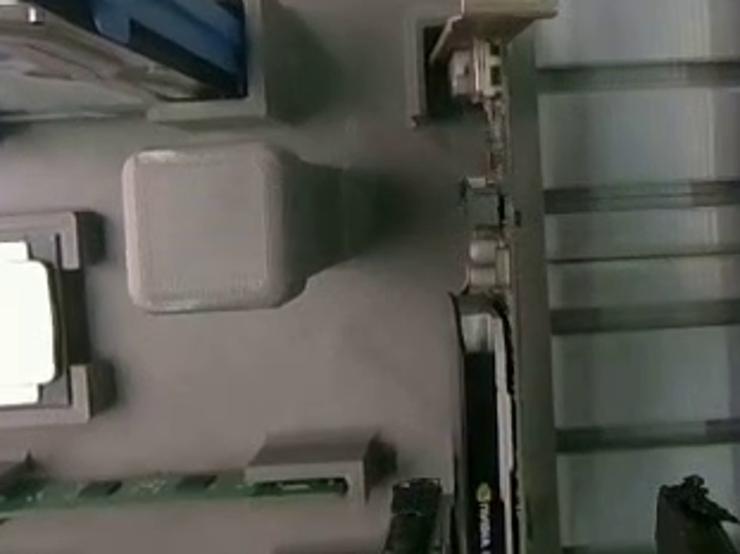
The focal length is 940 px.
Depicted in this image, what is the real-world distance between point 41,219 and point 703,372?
21.4cm

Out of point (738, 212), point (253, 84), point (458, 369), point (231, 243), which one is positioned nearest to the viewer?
point (231, 243)

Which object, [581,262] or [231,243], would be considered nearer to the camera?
[231,243]

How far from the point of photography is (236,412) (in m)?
0.313

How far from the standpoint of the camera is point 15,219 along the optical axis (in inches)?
11.89

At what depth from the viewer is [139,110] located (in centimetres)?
29.1

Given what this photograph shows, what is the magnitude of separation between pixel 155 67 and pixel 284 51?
0.241 feet

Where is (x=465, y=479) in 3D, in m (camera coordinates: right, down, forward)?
(0.024, 0.049, 0.231)

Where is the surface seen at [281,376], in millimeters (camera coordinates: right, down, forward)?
(-27, 32, 311)

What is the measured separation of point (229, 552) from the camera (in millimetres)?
314

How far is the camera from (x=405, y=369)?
12.08 inches

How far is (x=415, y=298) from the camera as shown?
30.4 centimetres

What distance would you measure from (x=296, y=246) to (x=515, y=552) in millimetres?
108

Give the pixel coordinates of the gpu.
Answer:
[486, 474]

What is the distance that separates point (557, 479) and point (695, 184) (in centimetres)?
10.7

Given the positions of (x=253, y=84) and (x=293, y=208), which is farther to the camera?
(x=253, y=84)

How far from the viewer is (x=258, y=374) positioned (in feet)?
1.021

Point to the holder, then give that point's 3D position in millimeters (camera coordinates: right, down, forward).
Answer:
(231, 403), at (-43, 40, 313)

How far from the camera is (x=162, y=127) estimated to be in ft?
0.992
